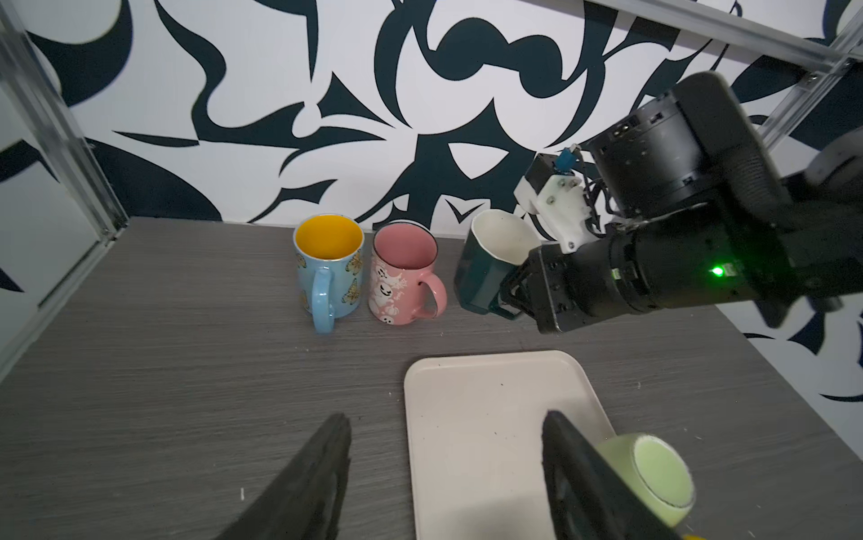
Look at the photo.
If the light green mug at <642, 458> were pushed toward the right edge of the photo, would it get horizontally farther from the pink mug at <406, 244>?
yes

If the pink mug at <406, 244> is handed over to where the light green mug at <642, 458> sits, which way does it travel in the image, right or left?
right

If this photo were converted to a disparity image with closer points shown lighter, which would be darker, the pink mug at <406, 244> or the light green mug at <642, 458>?
the pink mug

A shout from the camera bounces off each object. Which of the light green mug at <642, 458> or the pink mug at <406, 244> sends its echo back slower?
the pink mug

